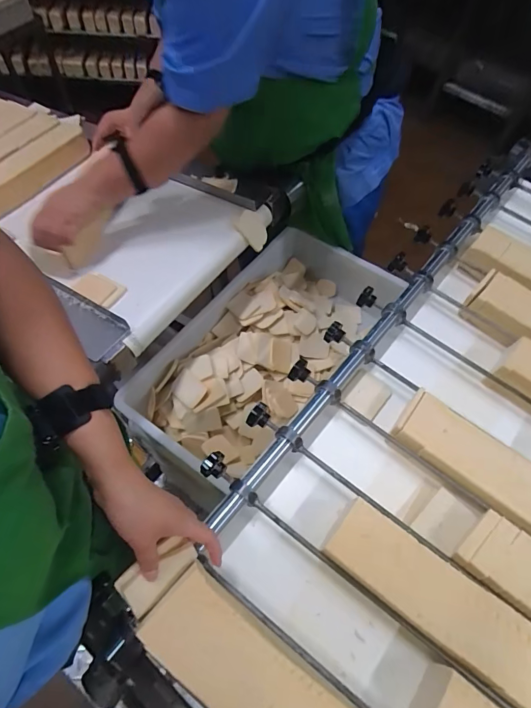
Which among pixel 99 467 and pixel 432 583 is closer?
pixel 99 467

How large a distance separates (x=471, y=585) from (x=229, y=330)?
2.123ft

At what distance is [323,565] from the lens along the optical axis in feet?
1.48

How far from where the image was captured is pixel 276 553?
0.46 m

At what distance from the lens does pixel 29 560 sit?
8.66 inches

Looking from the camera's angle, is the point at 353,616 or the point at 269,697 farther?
the point at 353,616

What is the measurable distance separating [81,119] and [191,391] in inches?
29.77

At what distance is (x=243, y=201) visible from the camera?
81.3 centimetres

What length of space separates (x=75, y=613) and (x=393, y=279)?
0.89 m

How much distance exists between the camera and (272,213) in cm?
83.2

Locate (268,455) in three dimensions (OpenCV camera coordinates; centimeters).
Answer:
(0.4, 13.3, 48.1)

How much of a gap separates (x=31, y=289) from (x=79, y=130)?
81.4 cm

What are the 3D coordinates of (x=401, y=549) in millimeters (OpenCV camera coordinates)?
(155, 226, 426)

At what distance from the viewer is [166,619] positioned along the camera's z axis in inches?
13.43

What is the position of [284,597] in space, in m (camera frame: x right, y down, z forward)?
(0.022, 0.290, 0.432)

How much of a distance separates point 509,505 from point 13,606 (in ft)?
1.68

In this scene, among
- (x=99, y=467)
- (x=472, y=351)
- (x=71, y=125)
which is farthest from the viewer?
(x=71, y=125)

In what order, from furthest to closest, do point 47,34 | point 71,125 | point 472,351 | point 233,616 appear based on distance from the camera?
point 47,34
point 71,125
point 472,351
point 233,616

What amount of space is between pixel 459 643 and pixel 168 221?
81.7 centimetres

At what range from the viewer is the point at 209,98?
0.60 m

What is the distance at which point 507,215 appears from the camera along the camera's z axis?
78.4cm

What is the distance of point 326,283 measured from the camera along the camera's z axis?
1.11 metres

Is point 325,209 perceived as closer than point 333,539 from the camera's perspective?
No
